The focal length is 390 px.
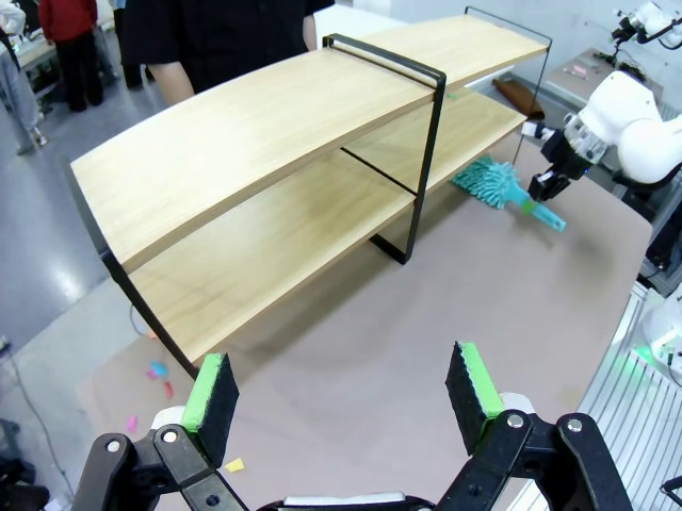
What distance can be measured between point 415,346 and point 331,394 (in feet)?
0.501

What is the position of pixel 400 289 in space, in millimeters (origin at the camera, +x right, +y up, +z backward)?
(103, -49, -664)

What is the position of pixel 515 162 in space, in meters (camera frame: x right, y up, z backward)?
(0.446, 0.253, -0.900)

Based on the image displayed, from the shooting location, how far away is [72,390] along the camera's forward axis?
1.263 meters

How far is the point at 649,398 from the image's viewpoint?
640 millimetres

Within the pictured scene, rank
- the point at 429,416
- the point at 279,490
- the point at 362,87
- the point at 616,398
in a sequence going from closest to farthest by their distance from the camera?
1. the point at 362,87
2. the point at 279,490
3. the point at 429,416
4. the point at 616,398

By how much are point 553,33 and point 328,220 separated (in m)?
3.009

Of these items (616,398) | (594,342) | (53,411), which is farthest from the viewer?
(53,411)

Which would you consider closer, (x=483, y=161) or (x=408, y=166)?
(x=408, y=166)

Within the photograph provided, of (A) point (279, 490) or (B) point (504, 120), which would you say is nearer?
(A) point (279, 490)

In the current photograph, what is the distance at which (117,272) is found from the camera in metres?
0.261

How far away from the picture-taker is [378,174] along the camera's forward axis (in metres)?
0.608

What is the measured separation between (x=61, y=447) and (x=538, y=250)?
1.730 metres

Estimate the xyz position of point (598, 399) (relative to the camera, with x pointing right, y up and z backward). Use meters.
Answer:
(0.546, -0.295, -0.655)

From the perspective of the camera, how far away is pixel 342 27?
152.6 centimetres

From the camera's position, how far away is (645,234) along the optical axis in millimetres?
754

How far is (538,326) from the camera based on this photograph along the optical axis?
0.615m

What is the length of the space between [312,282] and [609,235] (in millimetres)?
685

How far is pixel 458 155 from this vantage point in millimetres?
641

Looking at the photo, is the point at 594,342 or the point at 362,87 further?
the point at 594,342

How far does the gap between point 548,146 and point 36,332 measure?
6.880 feet

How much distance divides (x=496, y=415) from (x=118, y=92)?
3.774 meters

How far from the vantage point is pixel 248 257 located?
50.1cm
